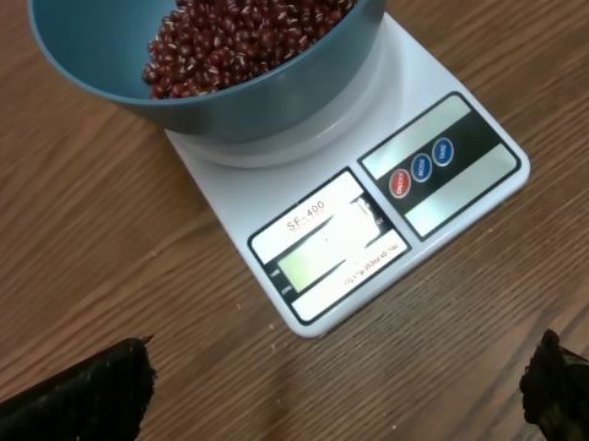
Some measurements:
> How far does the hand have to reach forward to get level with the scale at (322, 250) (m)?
0.107 meters
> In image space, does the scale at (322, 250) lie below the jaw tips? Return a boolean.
False
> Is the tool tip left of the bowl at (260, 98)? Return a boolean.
False
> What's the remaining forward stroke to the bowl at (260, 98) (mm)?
85 millimeters
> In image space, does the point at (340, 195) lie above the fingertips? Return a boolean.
True
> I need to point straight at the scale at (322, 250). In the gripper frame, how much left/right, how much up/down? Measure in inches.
0.5 inches left and 1.2 inches down
